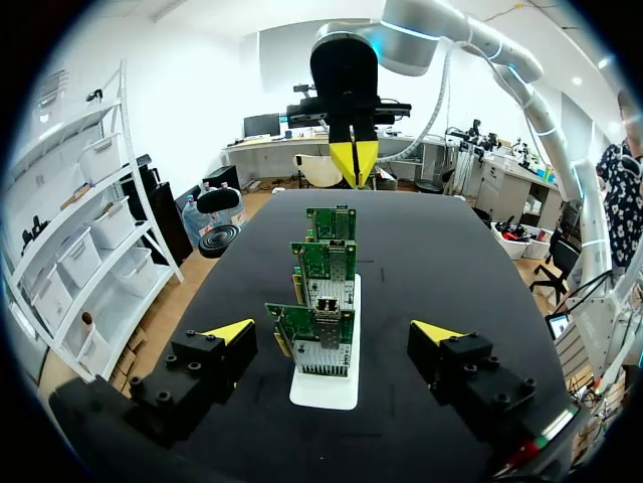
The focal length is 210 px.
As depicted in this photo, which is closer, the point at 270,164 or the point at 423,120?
the point at 423,120

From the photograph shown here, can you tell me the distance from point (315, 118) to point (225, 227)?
1.286 m

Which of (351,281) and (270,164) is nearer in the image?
(351,281)

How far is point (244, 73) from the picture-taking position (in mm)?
2252

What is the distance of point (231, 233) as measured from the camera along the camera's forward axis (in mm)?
1225

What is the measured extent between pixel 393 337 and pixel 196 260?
6.093 ft

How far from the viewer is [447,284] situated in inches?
13.59

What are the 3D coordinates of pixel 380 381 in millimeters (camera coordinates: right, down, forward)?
(61, 169, 220)

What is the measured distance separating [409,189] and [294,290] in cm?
266.4

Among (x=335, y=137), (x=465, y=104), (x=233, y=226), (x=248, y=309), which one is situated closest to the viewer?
(x=335, y=137)

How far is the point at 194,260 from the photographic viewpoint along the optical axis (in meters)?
1.608

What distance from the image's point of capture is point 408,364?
235 millimetres

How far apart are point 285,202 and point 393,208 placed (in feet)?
1.084

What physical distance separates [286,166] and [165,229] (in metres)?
2.091

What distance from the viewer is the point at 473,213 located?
56.0cm

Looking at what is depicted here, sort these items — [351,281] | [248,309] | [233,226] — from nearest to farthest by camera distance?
[351,281] → [248,309] → [233,226]

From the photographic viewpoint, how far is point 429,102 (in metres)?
2.190

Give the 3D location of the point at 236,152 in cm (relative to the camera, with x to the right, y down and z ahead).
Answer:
(-137.2, -135.6, 263.0)

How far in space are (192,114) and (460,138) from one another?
10.544ft

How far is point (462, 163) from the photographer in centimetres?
204.5

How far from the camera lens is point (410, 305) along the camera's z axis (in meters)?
0.315

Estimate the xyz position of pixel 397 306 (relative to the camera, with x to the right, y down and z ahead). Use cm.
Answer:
(10.5, 9.6, 31.6)

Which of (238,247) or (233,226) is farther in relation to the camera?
(233,226)
